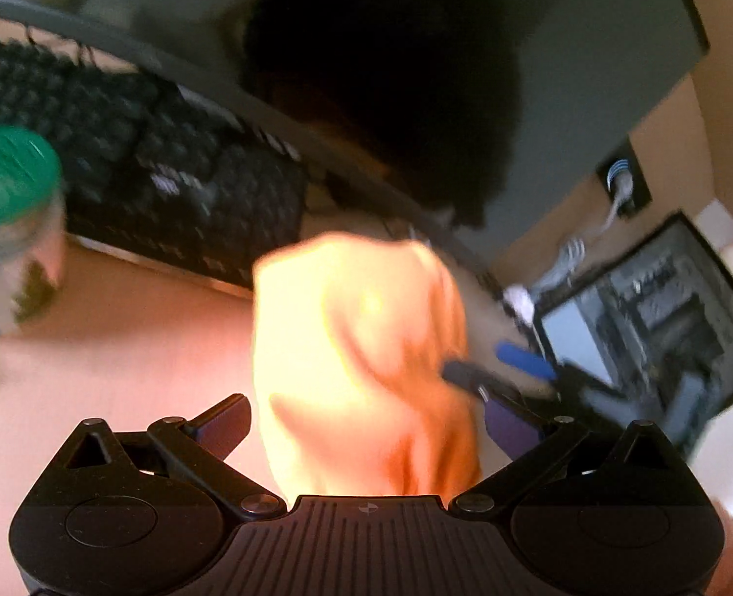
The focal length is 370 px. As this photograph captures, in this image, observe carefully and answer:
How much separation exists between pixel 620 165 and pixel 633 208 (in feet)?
0.456

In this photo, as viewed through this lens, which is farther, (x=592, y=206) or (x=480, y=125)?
(x=592, y=206)

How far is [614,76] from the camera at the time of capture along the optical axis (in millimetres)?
231

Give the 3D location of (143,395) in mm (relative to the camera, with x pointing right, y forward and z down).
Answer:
(-116, 159, 49)

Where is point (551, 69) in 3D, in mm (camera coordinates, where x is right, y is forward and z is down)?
(152, 231, -192)

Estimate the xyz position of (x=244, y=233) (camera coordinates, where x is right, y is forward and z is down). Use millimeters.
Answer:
(-84, 240, -45)

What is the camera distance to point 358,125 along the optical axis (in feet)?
0.827

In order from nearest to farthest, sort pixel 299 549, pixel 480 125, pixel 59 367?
pixel 299 549 < pixel 59 367 < pixel 480 125

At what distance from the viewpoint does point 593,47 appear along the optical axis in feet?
0.700

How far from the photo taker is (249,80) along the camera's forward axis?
21.3 centimetres

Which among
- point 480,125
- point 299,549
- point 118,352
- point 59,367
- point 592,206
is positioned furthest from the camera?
point 592,206

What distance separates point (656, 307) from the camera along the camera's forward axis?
0.489 m

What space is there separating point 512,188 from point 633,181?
1.387ft

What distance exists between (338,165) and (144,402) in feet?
0.705

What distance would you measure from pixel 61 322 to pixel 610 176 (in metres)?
0.700

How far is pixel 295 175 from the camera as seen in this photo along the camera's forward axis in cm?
28.4

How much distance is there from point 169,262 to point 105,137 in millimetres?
100

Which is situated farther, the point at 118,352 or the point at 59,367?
the point at 118,352

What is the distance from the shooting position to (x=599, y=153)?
28.8cm

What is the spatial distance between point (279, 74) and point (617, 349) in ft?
2.088

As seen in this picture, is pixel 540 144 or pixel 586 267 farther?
pixel 586 267

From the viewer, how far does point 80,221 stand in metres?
0.161

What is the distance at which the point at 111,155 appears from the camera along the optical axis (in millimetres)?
178
